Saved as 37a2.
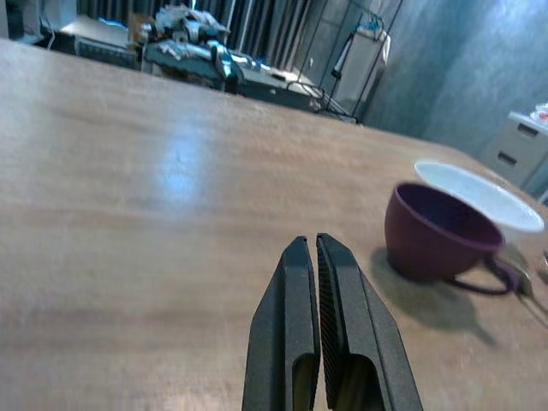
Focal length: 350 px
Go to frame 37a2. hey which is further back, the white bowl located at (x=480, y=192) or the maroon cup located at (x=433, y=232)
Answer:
white bowl
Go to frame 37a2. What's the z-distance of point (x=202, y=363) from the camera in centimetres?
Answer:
17.9
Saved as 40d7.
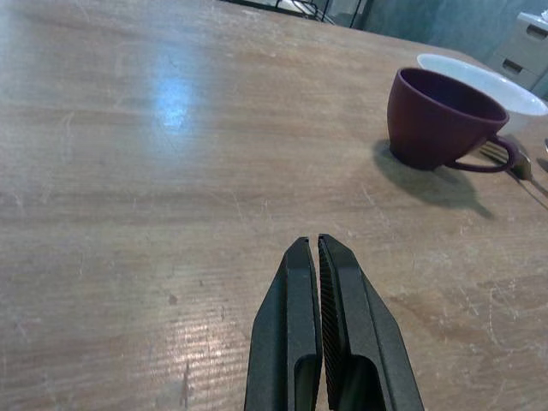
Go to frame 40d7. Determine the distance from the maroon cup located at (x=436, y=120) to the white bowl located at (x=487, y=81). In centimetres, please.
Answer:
28.7
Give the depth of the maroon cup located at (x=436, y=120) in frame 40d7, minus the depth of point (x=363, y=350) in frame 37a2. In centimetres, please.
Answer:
19.4
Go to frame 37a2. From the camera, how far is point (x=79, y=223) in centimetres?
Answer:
23.7
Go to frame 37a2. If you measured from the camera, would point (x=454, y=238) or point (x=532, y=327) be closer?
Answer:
point (x=454, y=238)
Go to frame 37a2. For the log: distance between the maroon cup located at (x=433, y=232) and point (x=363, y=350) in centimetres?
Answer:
21.7
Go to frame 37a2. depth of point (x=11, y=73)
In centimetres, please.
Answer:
41.9
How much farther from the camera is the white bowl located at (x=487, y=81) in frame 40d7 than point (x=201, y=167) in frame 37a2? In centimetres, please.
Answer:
10.9
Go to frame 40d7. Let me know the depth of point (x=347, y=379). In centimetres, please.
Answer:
6.8
